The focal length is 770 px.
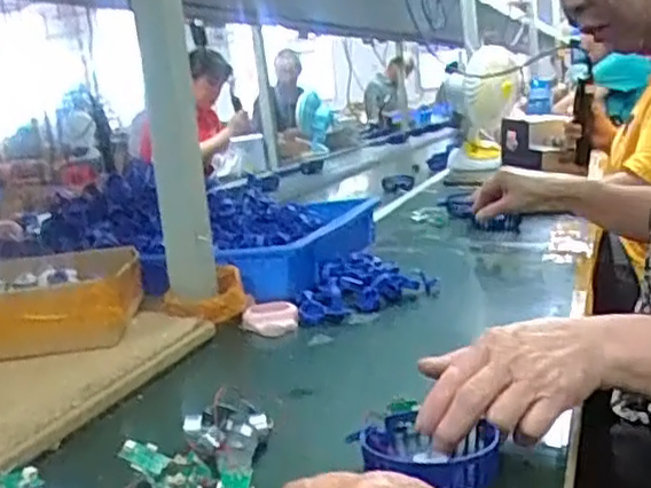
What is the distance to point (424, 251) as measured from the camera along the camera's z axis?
1158mm

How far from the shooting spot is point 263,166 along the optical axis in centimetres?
246.9

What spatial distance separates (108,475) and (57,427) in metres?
0.06

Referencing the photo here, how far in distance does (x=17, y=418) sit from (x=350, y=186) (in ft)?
6.53

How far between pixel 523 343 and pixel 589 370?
50 mm

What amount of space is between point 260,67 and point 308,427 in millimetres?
2015

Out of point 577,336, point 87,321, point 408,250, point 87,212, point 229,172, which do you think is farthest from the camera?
point 229,172

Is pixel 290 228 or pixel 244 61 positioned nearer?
pixel 290 228

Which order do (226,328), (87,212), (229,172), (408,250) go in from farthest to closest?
(229,172), (408,250), (87,212), (226,328)

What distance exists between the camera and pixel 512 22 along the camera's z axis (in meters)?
2.66

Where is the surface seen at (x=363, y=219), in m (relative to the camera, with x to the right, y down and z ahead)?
(0.057, -0.036, 1.136)

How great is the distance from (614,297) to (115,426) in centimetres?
98.4

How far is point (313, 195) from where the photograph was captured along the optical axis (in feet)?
7.94

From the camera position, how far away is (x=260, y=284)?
0.90 meters

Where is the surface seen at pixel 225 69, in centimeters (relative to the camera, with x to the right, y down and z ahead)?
(-31.2, -54.5, 239.2)

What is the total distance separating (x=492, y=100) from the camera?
1749mm

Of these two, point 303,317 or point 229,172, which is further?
point 229,172

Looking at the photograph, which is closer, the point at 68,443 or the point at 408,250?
the point at 68,443

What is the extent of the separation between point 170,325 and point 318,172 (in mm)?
1675

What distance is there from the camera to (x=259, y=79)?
8.438 ft

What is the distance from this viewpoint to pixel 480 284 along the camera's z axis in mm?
969

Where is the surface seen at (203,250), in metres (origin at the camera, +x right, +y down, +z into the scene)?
(-0.133, 0.007, 0.837)

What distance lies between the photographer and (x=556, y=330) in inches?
22.37
